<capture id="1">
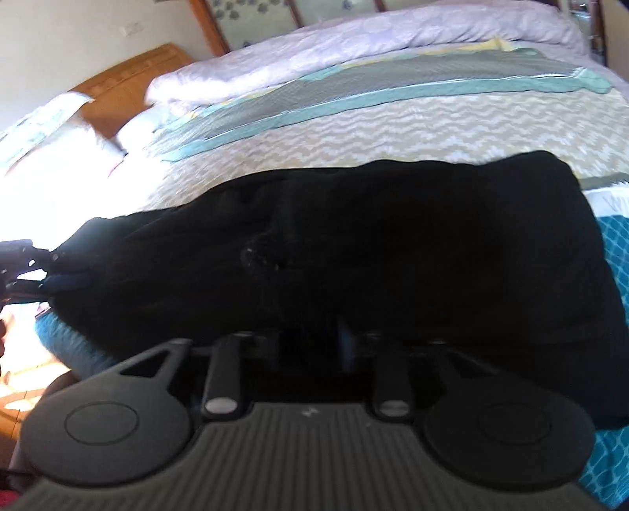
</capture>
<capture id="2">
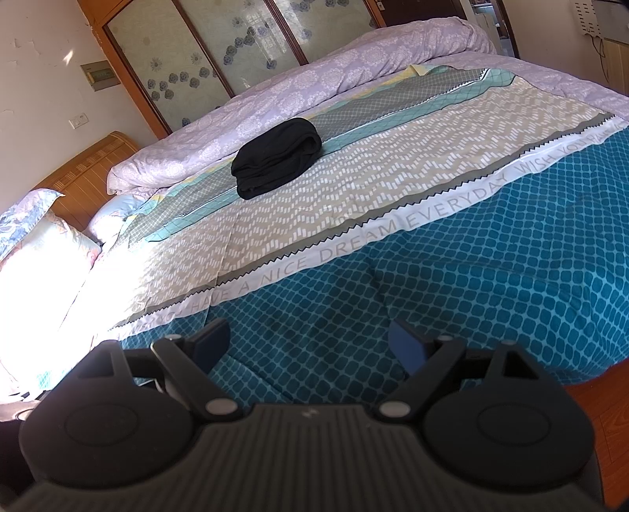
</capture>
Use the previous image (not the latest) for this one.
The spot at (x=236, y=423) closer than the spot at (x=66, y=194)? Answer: Yes
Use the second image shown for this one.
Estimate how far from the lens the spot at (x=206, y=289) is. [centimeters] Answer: 40.0
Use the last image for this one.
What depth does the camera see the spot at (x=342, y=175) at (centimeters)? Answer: 47.6
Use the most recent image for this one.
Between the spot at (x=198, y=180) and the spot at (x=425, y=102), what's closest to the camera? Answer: spot at (x=425, y=102)
